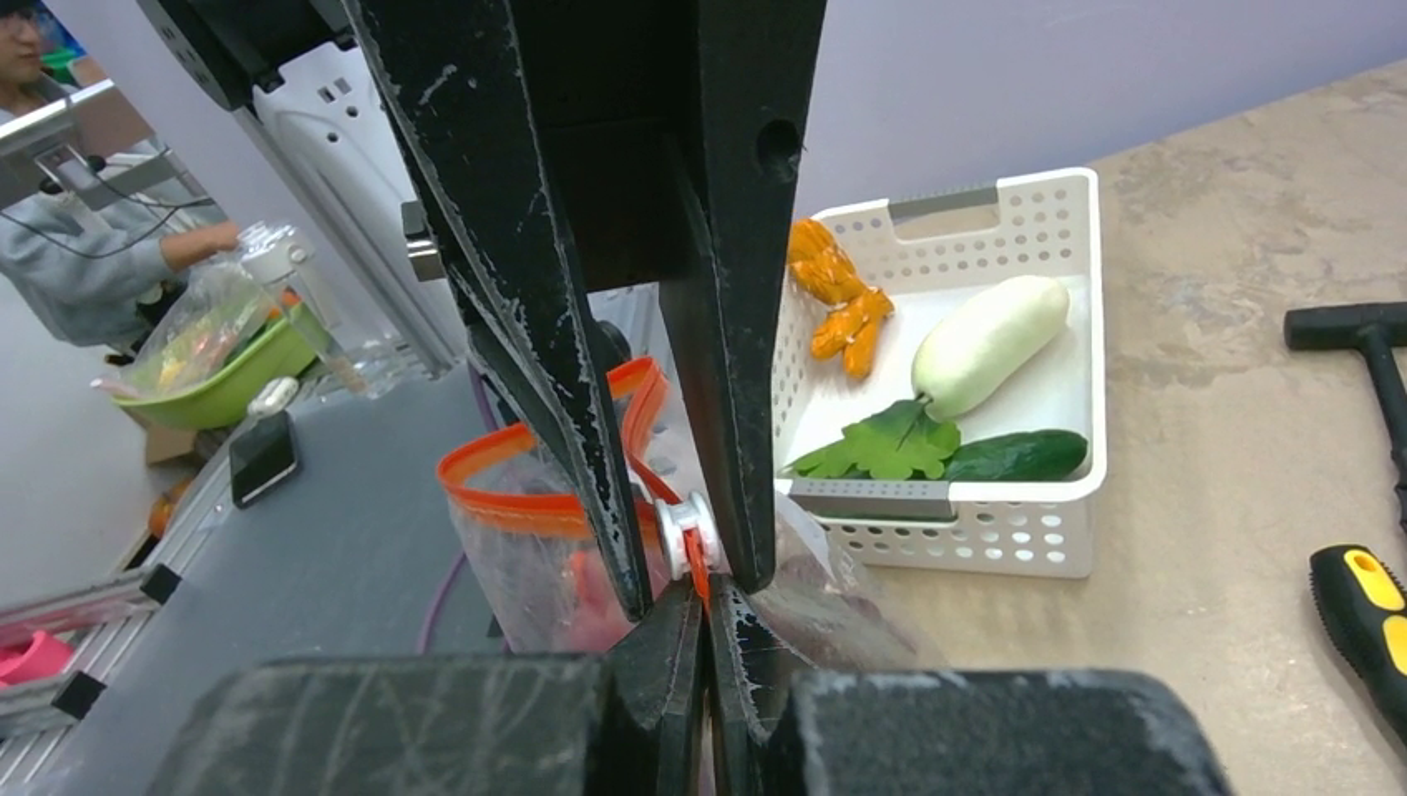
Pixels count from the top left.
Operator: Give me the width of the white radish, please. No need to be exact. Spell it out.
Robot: Fifty-three millimetres.
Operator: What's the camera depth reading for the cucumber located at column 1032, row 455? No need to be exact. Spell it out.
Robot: Three hundred ninety-two millimetres.
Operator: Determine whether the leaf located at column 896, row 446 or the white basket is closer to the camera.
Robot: The white basket.
